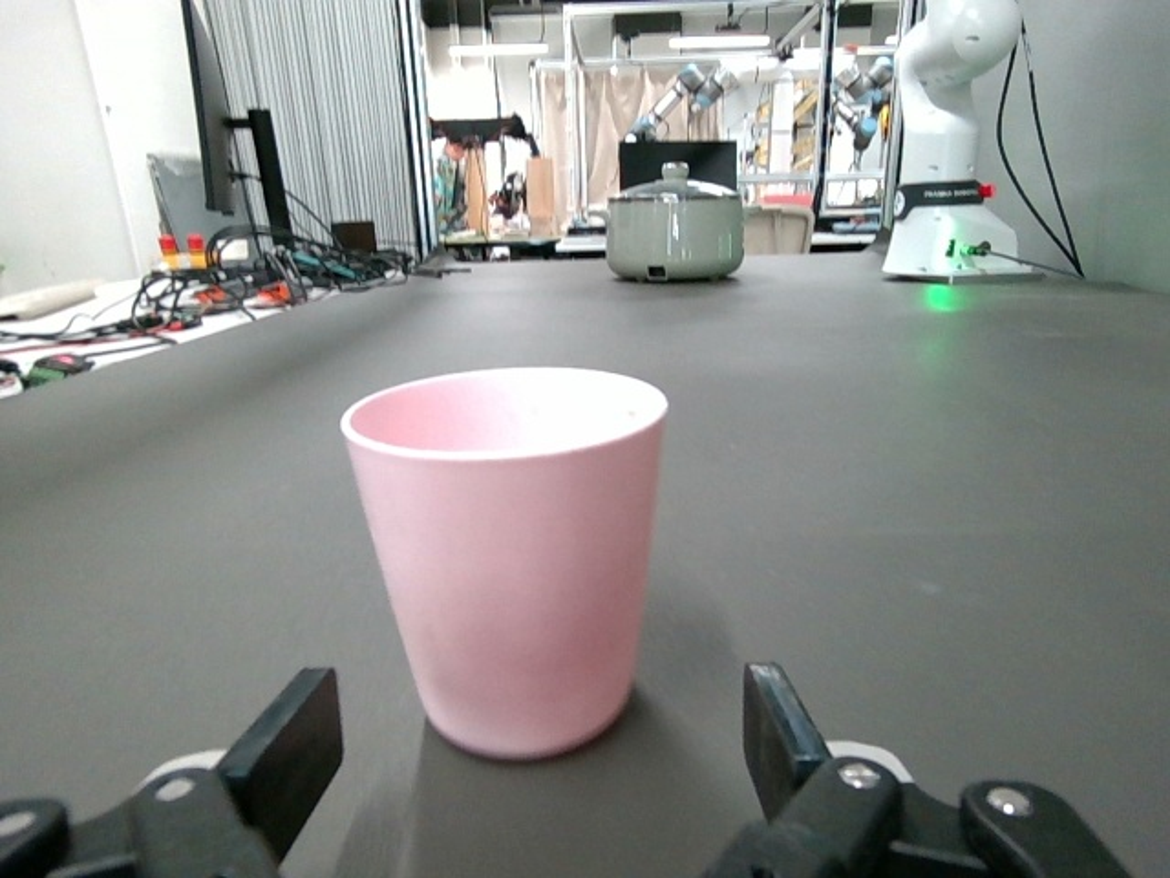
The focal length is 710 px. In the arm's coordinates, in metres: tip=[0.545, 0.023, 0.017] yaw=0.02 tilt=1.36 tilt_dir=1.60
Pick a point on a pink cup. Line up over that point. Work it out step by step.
Pink cup: at (507, 551)
Where the gripper would land: (546, 714)
Error right in the picture ≈ -0.005 m
Error up in the picture ≈ -0.007 m, ignoring height (the point only appears above the landing spot because of the viewpoint)
Picture right, in the arm's axes = (cos(yaw), sin(yaw)) = (cos(0.02), sin(0.02)) = (1.000, 0.020)
Picture up, in the arm's axes = (-sin(yaw), cos(yaw)) = (-0.020, 1.000)
Move = error right × picture right + error up × picture up = -0.005 × (1.000, 0.020) + (-0.007) × (-0.020, 1.000) = (-0.005, -0.007) m
Goal = tip + move = (0.545, 0.023) + (-0.005, -0.007) = (0.540, 0.016) m
Distance to move = √((-0.005)² + (-0.007)²) = 0.009 m
Lined up before moving (within 0.02 m)? 0.009 < 0.02, so yes
